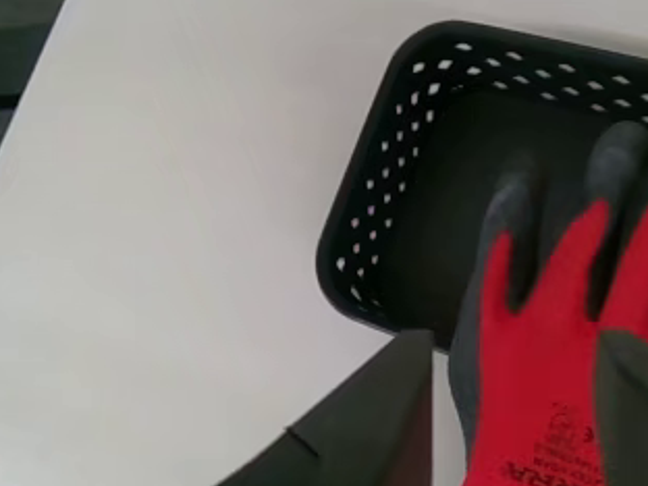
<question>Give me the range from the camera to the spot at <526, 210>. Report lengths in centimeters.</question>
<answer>Close to 28.8cm.</answer>
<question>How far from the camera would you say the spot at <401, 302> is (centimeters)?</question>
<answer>36.6cm from the camera.</answer>
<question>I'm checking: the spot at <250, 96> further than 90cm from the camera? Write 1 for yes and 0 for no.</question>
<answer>0</answer>
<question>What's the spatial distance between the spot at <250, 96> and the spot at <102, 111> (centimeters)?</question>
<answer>My estimate is 8.6cm.</answer>
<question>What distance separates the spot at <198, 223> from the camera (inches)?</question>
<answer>Around 16.2in.</answer>
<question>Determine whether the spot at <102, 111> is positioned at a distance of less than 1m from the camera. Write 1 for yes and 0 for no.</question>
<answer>1</answer>
